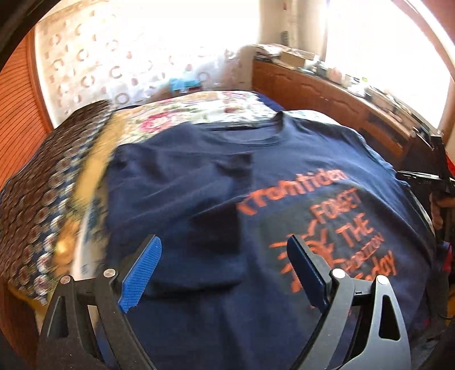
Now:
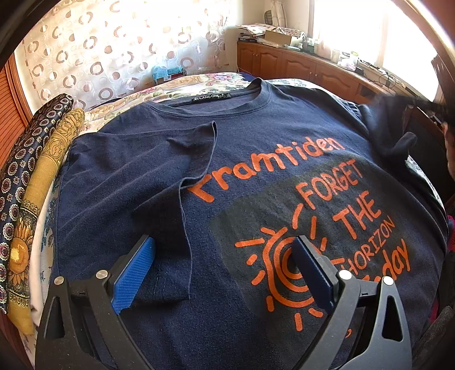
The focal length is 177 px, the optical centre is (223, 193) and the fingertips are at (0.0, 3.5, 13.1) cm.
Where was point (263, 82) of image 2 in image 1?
[285, 115]
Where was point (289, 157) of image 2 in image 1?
[306, 184]
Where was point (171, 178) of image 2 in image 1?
[221, 194]
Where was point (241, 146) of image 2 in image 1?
[271, 173]
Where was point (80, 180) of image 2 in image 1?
[132, 185]
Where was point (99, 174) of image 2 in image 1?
[152, 182]
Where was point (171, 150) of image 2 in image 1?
[217, 171]
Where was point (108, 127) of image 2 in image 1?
[153, 141]
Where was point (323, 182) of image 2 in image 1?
[330, 205]
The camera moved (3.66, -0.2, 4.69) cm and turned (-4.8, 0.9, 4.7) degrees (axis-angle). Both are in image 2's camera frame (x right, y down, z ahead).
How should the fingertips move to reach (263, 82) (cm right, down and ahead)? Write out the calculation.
Match in image 1: (285, 115)
Lens distortion: too large to triangulate
Estimated depth ~ 25.3 cm
Right of the camera ~ 6.8 cm
Down from the camera ~ -18.9 cm
From the fingertips = (right, down, depth) - fingertips = (6.8, -18.9, 25.3) - (0.0, 3.5, 13.1) = (6.8, -22.4, 12.2) cm
Between the fingers? no
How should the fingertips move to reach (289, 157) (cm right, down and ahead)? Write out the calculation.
Match in image 1: (306, 184)
Lens distortion: too large to triangulate
Estimated depth ~ 15.7 cm
Right of the camera ~ 6.2 cm
Down from the camera ~ -3.4 cm
From the fingertips = (right, down, depth) - fingertips = (6.2, -3.4, 15.7) - (0.0, 3.5, 13.1) = (6.2, -6.9, 2.6) cm
Between the fingers? no
